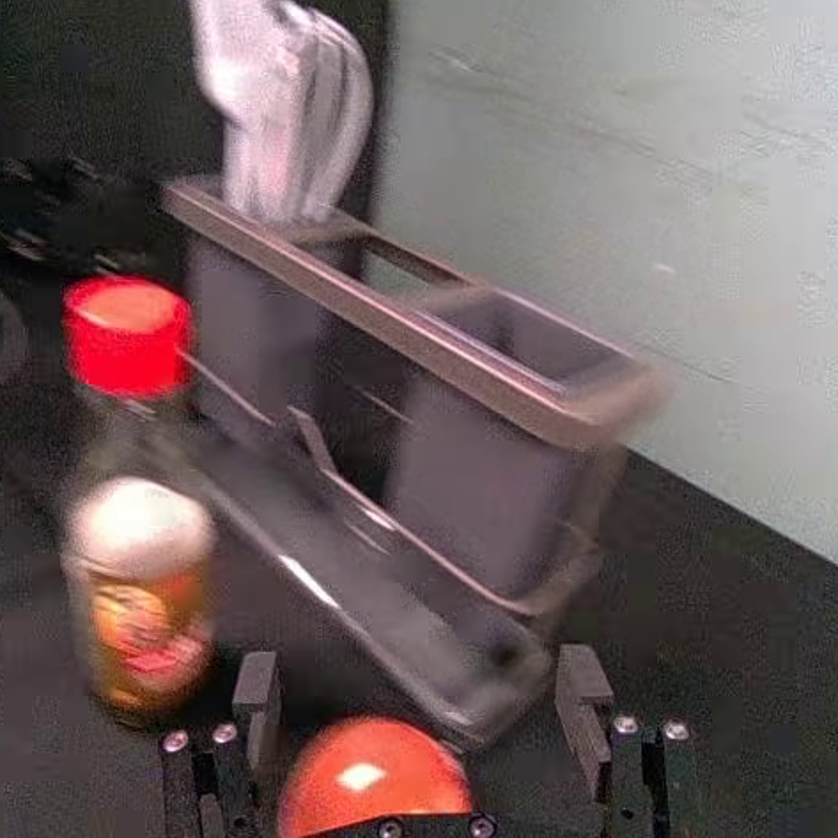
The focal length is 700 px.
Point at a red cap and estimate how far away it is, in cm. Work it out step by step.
Position in the image: (126, 325)
Edges: (68, 337), (186, 337)
Span in the image = 186 - 68 = 118 px
Real span ~ 3.3 cm
Depth = focal length * real span / span in the image = 700 * 3.3 / 118 = 19.6 cm
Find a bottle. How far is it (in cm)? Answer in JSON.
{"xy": [137, 518], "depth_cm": 21.8}
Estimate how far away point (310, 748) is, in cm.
27.5
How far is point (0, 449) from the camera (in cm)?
39.1
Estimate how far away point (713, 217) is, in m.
0.694
